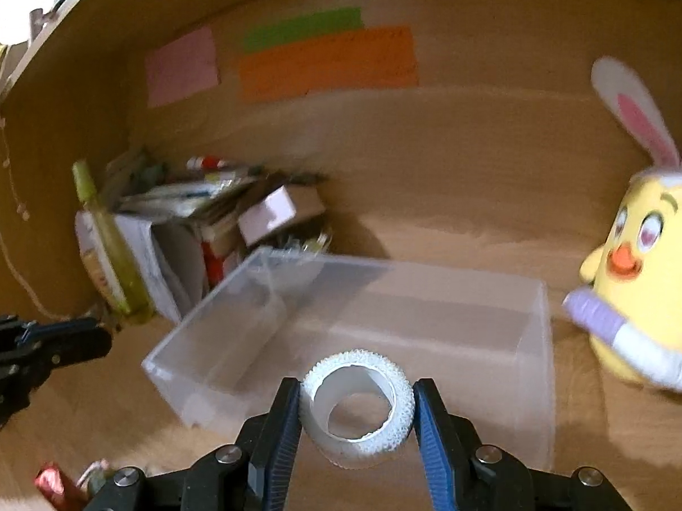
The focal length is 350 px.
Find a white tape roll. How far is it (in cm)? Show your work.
Pixel: (349, 372)
Opposite edges: (314, 440), (402, 371)
Size in pixels = √((402 - 314)² + (440 - 371)²) = 112 px
Real size ≈ 3.7 cm
Depth = focal length · real size / size in pixels = 350 · 3.7 / 112 = 11.6 cm
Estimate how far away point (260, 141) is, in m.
0.378
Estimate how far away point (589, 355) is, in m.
0.265
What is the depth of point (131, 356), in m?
0.339
